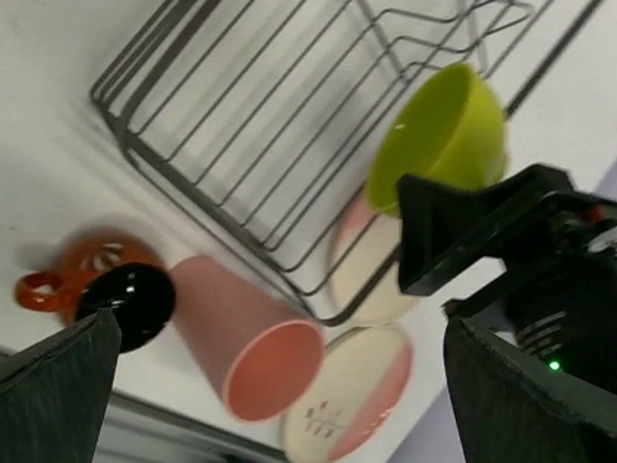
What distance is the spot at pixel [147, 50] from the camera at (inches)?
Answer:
15.0 in
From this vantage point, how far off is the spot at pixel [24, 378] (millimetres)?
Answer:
99 mm
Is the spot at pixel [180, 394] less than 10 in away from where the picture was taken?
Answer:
Nope
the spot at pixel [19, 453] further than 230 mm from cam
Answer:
Nope
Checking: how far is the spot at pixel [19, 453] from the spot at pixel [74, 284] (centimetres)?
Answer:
28.5 cm
